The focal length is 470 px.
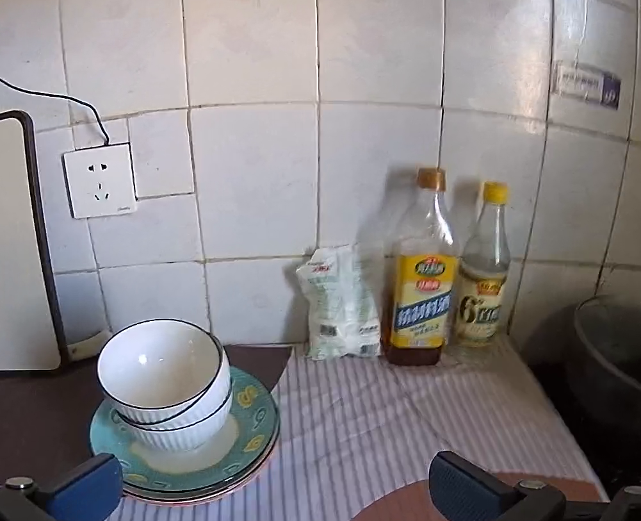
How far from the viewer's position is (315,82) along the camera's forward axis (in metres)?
0.542

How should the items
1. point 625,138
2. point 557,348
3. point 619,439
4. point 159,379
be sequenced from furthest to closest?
point 557,348
point 625,138
point 619,439
point 159,379

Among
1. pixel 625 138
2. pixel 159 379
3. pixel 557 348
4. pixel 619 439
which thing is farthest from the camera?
pixel 557 348

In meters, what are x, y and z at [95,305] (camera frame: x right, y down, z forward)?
(-0.322, 0.057, 0.628)

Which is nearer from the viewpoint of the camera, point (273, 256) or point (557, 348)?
point (273, 256)

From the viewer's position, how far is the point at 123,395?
1.297 ft

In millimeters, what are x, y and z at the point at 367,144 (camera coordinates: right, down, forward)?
(59, -145, 579)

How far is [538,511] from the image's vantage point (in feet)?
0.238

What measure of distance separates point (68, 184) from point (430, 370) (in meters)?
0.540

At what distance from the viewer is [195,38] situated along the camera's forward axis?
50.3 centimetres

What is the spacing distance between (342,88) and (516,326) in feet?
1.448

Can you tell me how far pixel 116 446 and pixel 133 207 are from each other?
0.304 m

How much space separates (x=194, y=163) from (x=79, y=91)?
0.175 m

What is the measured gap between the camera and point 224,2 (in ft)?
1.609

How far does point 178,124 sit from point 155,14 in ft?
0.468

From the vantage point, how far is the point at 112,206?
570 millimetres

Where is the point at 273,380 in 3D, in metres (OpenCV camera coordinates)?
(-0.060, 0.154, 0.597)

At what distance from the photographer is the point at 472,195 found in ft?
2.016

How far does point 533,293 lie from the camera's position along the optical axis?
2.241 feet

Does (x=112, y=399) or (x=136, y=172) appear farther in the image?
(x=136, y=172)

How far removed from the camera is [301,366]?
62.0 cm

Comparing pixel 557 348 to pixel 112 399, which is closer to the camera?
pixel 112 399

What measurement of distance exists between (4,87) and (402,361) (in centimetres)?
64.1
